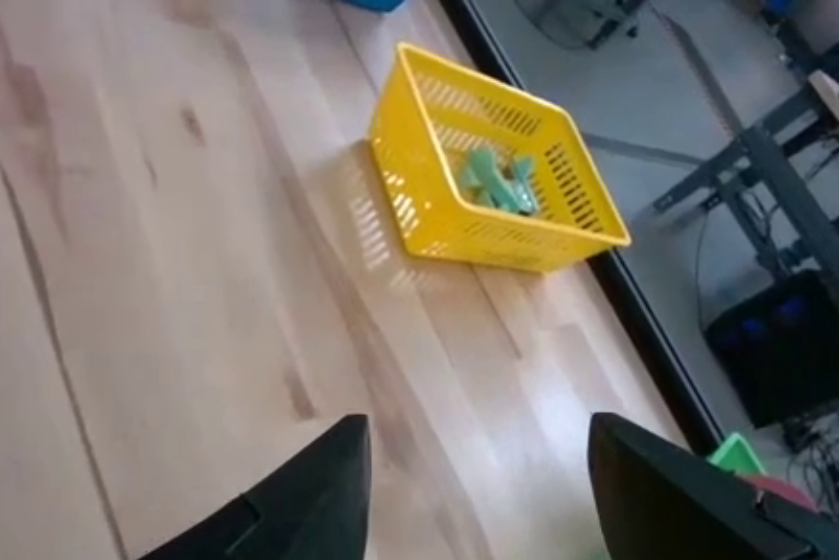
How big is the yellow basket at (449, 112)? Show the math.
Actual size ≈ 17.3 cm
Opposite edges: (370, 132), (628, 240)
Apparent size = sqrt((628 - 370)^2 + (240 - 132)^2) = 280 px
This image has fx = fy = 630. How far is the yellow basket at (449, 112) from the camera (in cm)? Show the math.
Depth = focal length * actual size / apparent size = 630 * 17.3 / 280 = 38.9 cm
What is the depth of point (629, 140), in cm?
317.3
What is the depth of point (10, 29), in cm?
25.7
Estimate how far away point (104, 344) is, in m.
0.219
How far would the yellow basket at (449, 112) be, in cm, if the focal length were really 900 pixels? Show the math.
Depth = focal length * actual size / apparent size = 900 * 17.3 / 280 = 55.6 cm
